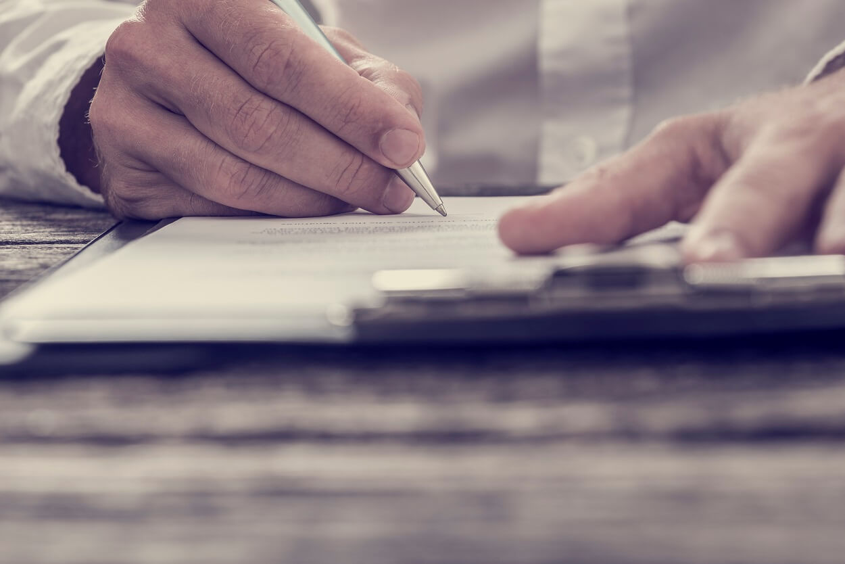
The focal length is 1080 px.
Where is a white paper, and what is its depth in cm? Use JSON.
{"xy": [257, 274], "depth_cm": 34.4}
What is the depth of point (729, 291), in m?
0.292
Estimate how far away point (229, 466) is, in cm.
25.3
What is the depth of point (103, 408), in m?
0.275
